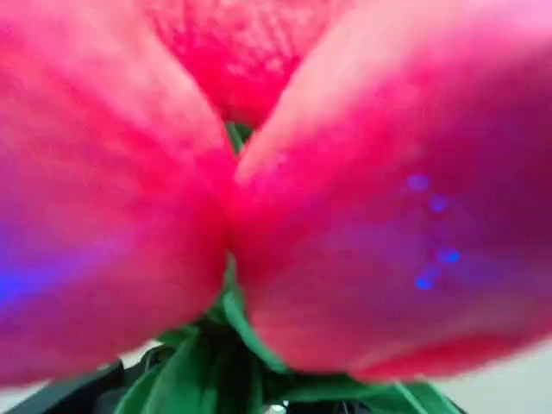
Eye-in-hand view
**Would you say the surface at [506, 380] sits under 40 cm away from the camera? Reply YES or NO.**
NO

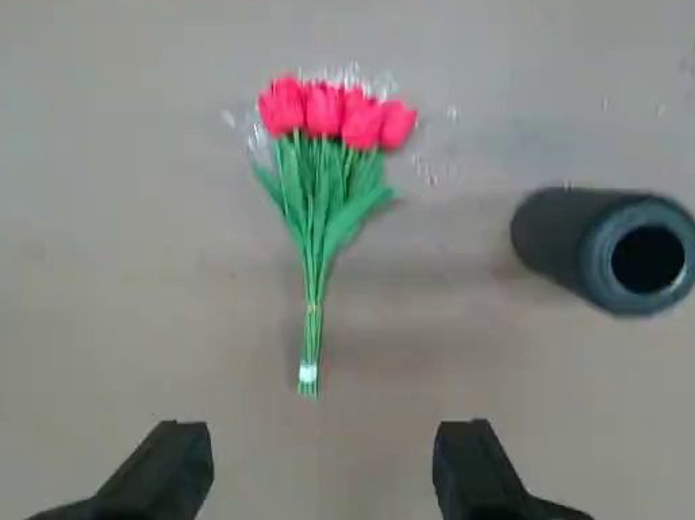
**Would you say the surface at [7, 301] sits under 100 cm away from the camera? Reply YES or NO.**
YES

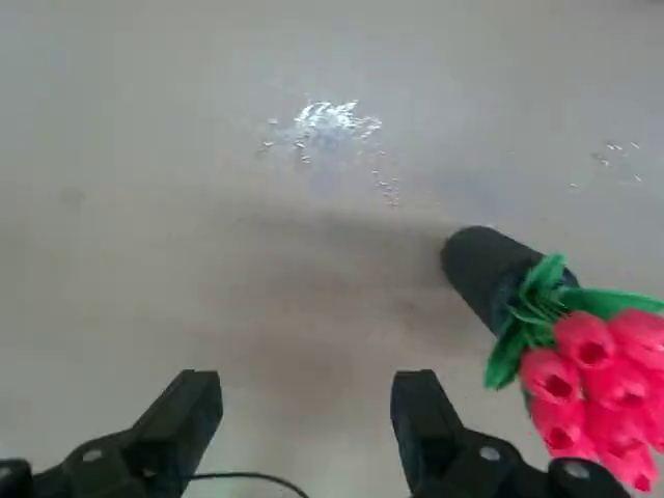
**Would you say the surface at [297, 79] sits under 60 cm away from the camera? Reply YES or NO.**
YES

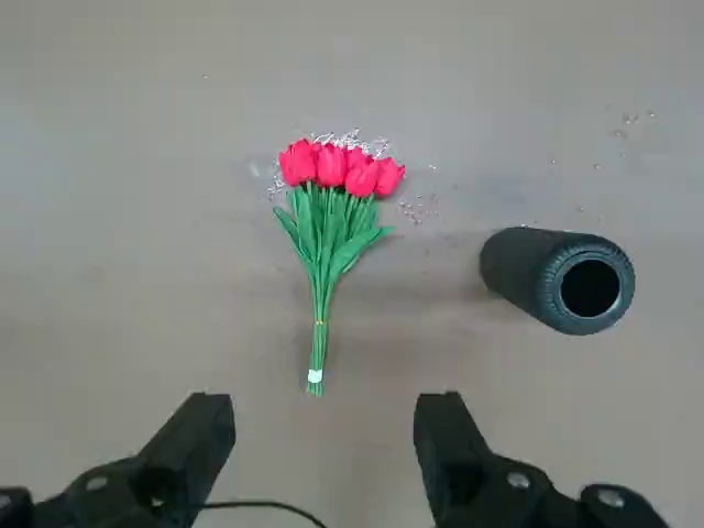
**Would you say the surface at [609, 86] sits under 40 cm away from the camera? Reply YES or NO.**
NO

